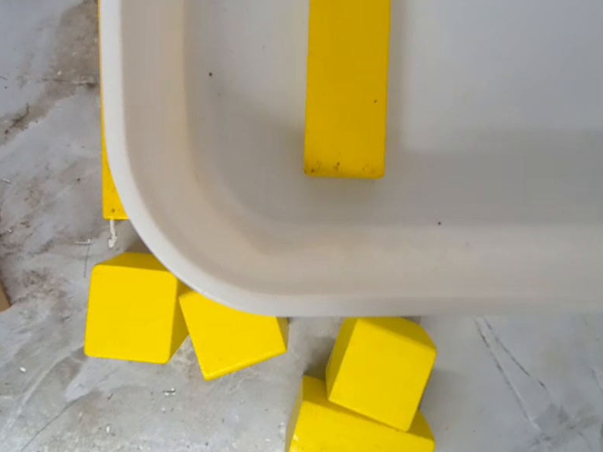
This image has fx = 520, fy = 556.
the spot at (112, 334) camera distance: 0.180 meters.
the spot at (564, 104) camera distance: 0.198 meters.
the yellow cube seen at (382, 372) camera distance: 0.180 meters.
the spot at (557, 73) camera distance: 0.197 meters.
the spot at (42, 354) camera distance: 0.211 meters.
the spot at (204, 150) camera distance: 0.200 meters.
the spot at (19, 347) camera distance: 0.211 meters.
